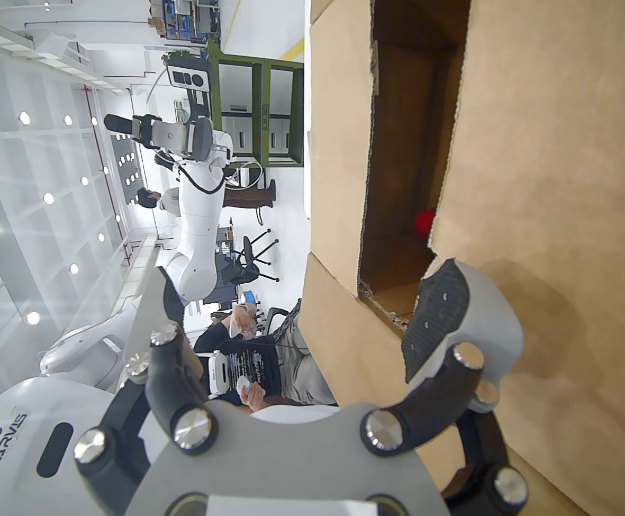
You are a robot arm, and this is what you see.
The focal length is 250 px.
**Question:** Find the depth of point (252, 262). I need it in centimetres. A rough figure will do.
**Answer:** approx. 346 cm

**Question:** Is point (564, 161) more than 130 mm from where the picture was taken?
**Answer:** no

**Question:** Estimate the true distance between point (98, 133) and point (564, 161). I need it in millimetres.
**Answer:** approx. 7780 mm

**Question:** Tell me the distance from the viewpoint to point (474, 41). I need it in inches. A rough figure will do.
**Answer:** approx. 4 in

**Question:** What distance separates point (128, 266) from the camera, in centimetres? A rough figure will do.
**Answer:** approx. 583 cm

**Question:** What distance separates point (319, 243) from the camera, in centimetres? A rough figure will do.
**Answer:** approx. 29 cm

